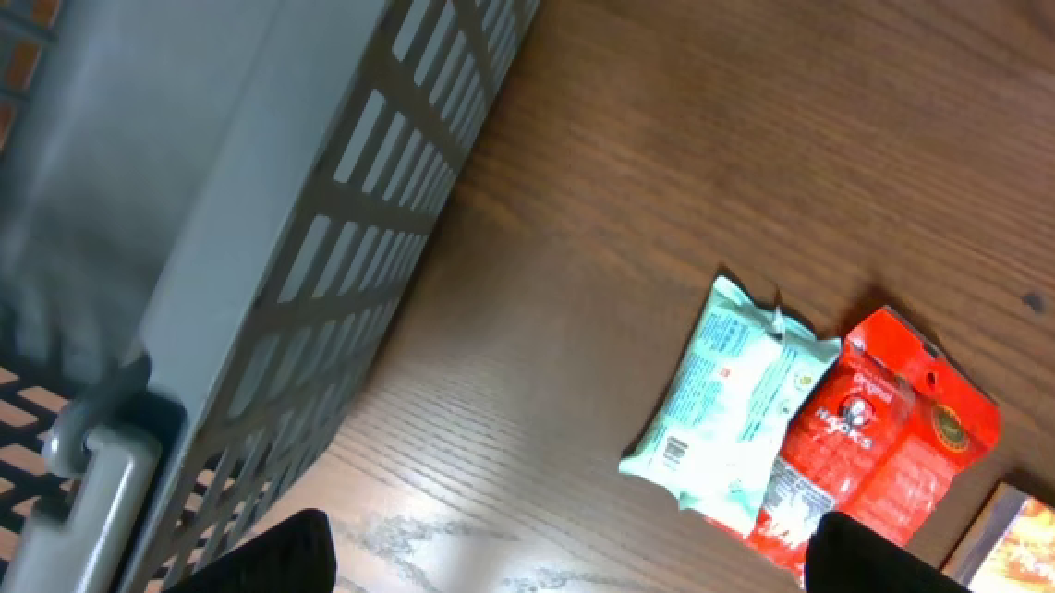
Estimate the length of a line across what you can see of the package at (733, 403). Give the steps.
True size ≈ 13.0 cm
Edge pixels: (680, 507), (780, 314)
Apparent size = √((780 - 680)² + (507 - 314)²) = 217 px
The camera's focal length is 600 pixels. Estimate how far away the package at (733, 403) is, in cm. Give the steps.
Distance from the camera = focal length · true size / apparent size = 600 · 13.0 / 217 = 35.9 cm
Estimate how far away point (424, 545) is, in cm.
38.7
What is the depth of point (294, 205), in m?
0.100
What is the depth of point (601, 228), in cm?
36.7
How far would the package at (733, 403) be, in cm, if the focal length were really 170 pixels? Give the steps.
Distance from the camera = focal length · true size / apparent size = 170 · 13.0 / 217 = 10.2 cm
